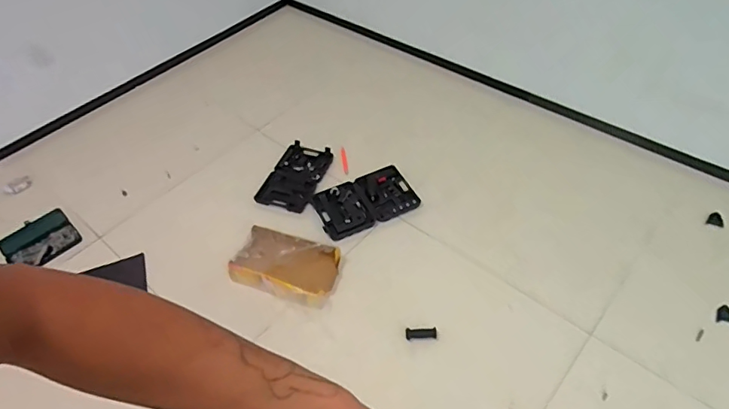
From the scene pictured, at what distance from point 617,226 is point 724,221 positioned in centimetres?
36.5

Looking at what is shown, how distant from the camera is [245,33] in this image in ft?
8.788

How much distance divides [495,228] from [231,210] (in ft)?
3.441

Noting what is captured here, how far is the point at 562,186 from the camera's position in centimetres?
194.1

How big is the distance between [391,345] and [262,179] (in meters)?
0.890

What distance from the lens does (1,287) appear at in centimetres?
29.8

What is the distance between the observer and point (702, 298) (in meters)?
1.559

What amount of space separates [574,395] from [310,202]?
43.40 inches

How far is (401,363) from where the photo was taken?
4.928 ft

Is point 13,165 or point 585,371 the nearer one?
point 585,371

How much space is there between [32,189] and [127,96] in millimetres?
599

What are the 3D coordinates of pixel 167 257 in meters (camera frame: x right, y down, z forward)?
(-0.715, 0.193, 1.764)

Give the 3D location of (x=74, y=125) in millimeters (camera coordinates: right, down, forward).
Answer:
(-1349, -369, 2260)

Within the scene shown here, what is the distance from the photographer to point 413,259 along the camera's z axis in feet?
5.487

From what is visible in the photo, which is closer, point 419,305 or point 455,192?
point 419,305

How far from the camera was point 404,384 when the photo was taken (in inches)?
57.83

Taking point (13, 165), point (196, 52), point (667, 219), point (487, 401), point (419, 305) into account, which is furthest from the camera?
point (196, 52)

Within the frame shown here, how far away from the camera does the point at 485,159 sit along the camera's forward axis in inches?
81.32

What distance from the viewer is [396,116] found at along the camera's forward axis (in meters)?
2.169

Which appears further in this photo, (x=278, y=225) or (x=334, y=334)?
(x=278, y=225)

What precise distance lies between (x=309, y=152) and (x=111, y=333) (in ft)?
5.862

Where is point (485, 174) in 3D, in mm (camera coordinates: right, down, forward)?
(506, -124, 2034)

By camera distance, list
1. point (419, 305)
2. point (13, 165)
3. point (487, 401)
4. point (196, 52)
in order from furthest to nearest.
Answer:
point (196, 52) > point (13, 165) > point (419, 305) > point (487, 401)
